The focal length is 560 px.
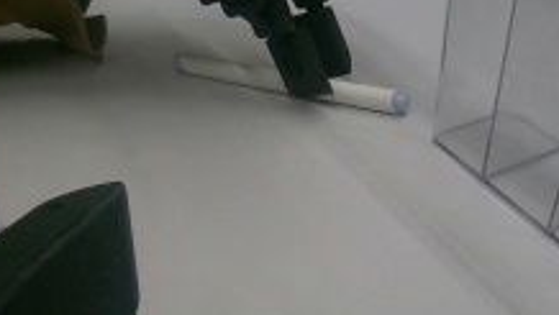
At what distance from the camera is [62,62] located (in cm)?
37.0

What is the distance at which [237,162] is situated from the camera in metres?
0.274

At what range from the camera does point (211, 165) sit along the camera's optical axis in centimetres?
27.4

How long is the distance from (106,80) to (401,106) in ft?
0.581

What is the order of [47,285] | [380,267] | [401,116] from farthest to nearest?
[401,116] → [380,267] → [47,285]

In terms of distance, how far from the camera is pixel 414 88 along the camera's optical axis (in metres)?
0.329

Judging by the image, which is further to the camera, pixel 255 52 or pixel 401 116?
pixel 255 52

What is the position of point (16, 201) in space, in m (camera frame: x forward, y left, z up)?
(0.257, 0.113, -0.019)

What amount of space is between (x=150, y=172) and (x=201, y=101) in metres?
0.068

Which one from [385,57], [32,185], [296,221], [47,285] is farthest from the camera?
[385,57]

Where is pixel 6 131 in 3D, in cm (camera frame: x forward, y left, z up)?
(30.6, 13.9, 1.3)

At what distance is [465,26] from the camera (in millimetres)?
229

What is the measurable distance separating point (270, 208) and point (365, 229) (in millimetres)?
42

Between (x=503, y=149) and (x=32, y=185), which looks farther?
(x=32, y=185)

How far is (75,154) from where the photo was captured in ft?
0.936

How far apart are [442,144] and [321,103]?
0.076 meters

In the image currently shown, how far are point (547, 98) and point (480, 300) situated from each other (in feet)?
0.259

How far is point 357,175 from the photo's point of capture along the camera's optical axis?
0.854 feet

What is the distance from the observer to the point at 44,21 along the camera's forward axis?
0.345 meters

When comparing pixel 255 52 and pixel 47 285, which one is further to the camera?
pixel 255 52

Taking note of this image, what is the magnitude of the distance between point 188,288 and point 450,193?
0.396 ft

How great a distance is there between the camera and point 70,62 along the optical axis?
0.370 m

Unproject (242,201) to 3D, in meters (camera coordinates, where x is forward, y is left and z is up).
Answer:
(0.249, 0.015, -0.019)
